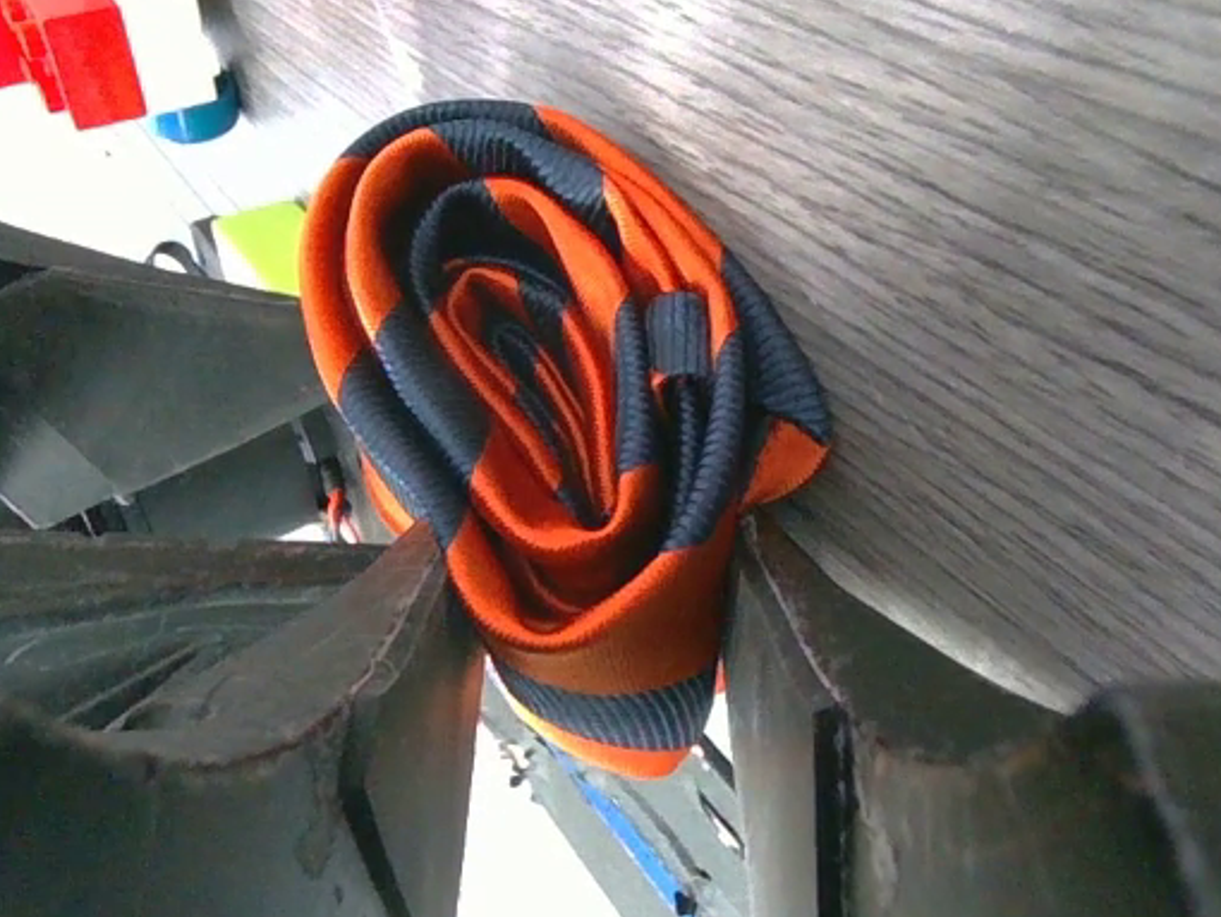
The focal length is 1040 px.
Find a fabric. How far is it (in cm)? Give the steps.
Position in the image: (566, 365)
Opposite edges: (379, 124), (723, 620)
Apparent size = √((723 - 379)² + (620 - 124)²) = 604 px
True size ≈ 7.9 cm
Depth = focal length × true size / apparent size = 1040 × 7.9 / 604 = 13.6 cm
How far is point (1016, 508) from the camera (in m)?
0.110
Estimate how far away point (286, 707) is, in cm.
7.5
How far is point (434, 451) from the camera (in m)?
0.126
